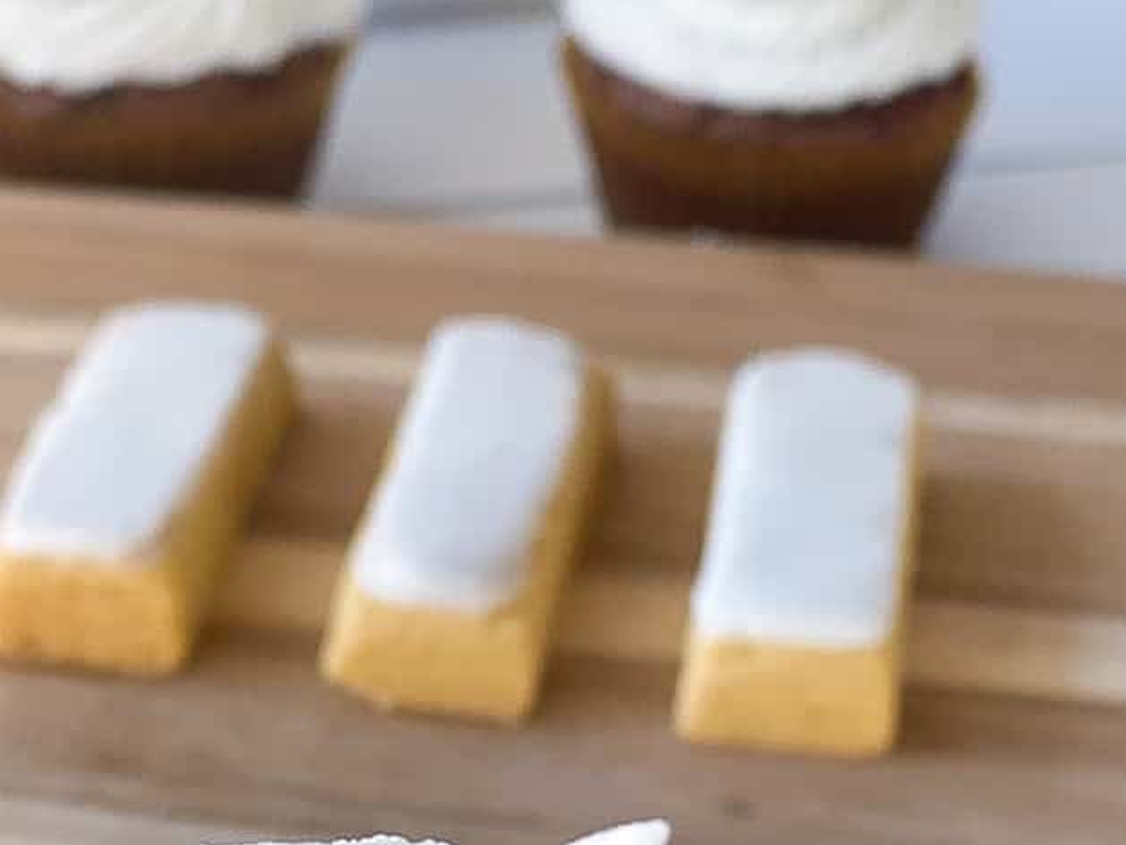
| the cupcake with white frosting at [136, 35] / the cookie with white icing at [806, 561] distance (centimeters) | 19 |
| the surface at [1063, 699]–the surface at [244, 561] distance (centimeters) | 12 |
| range the surface at [390, 773] to the surface at [15, 254] (centimeters) | 16 |
| the cookie with white icing at [806, 561] camera range (centimeters) | 52 |
| the cupcake with white frosting at [136, 35] depth estimate (centimeters) | 65 |
| closer one (the surface at [15, 254], the surface at [1063, 699]) | surface at [1063, 699] |
| measured depth of the surface at [244, 561] (centimeters) | 56 |
